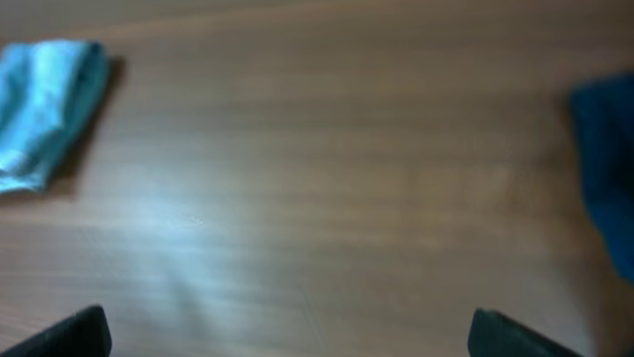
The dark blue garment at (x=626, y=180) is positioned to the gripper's right.
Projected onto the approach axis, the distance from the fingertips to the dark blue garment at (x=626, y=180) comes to 26.1 centimeters.
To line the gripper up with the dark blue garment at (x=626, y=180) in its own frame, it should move 31.6 centimeters right and 7.1 centimeters down.
